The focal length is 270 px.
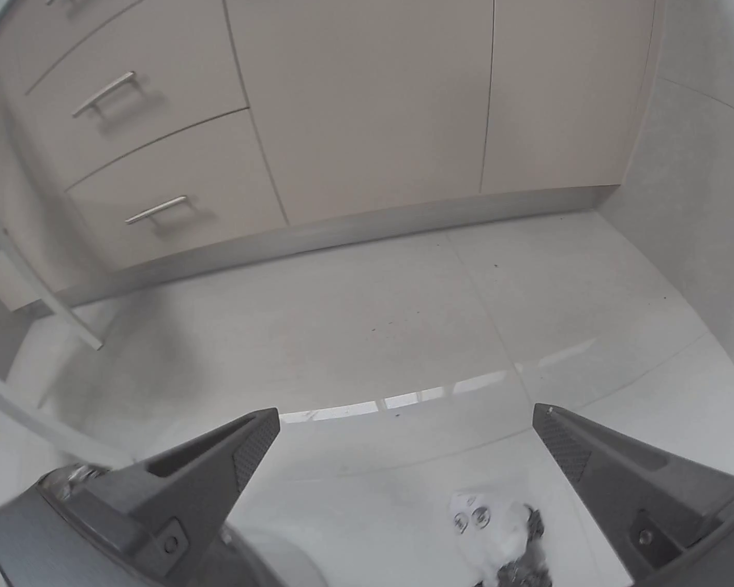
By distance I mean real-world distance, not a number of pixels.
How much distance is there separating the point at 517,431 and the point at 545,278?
0.310 meters

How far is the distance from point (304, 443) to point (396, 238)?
451mm

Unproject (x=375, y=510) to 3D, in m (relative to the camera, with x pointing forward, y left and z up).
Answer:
(0.274, -0.003, -0.260)

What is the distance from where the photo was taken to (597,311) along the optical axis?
1.277 ft

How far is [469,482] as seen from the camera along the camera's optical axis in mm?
275

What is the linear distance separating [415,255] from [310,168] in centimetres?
27.4

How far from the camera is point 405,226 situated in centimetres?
59.1

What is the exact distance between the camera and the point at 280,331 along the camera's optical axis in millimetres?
479

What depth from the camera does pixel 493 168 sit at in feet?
1.439

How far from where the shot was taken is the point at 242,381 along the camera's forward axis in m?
0.419

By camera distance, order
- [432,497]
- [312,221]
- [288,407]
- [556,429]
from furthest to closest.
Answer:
[312,221], [288,407], [432,497], [556,429]

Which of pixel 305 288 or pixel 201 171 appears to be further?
pixel 305 288

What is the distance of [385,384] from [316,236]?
14.02 inches

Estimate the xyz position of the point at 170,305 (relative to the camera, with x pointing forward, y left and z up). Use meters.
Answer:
(0.576, 0.472, -0.035)

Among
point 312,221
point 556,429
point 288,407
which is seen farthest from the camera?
point 312,221

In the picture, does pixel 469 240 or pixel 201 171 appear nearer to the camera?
pixel 201 171

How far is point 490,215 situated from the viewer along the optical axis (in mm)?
589

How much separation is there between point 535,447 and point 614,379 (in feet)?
0.583

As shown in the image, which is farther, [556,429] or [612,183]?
[612,183]

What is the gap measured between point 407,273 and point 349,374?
230 millimetres

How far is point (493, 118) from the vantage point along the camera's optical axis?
1.204 ft

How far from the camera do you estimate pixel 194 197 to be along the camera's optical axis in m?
0.432

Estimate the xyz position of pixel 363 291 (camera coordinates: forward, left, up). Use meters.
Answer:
(0.514, 0.007, 0.004)
